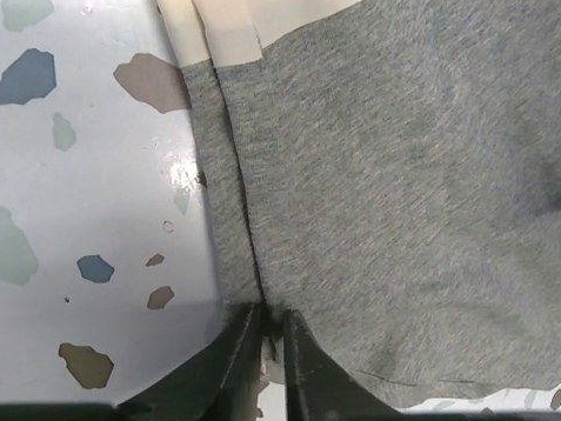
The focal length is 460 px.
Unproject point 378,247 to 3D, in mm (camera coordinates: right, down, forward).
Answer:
(36, 14, 166)

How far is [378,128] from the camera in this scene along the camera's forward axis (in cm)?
15.2

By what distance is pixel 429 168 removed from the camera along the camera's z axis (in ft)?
0.543

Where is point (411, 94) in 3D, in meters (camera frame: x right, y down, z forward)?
(0.043, -0.038, 0.151)

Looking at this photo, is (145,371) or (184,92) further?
(145,371)

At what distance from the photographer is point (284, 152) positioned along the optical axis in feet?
0.458

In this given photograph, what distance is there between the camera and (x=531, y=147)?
18.6cm

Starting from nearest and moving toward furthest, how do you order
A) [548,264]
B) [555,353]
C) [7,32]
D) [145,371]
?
[7,32], [145,371], [548,264], [555,353]

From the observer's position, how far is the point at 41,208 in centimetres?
11.8

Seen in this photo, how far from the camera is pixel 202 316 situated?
0.487ft

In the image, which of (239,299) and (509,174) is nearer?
(239,299)

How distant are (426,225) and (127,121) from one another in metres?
0.112

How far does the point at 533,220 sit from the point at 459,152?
6.4 centimetres

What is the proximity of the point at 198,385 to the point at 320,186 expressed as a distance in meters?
0.083

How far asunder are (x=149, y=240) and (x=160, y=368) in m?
0.045

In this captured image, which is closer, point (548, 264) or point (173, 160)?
point (173, 160)

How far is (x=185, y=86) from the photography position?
125 millimetres

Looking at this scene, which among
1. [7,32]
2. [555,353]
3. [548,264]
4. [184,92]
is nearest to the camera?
[7,32]

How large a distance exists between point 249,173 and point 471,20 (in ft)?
0.300

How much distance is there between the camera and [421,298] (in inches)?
7.28

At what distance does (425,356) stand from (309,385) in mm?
132

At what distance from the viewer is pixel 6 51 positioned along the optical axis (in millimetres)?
106

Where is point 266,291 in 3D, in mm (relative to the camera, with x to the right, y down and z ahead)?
(-5, 27, 151)
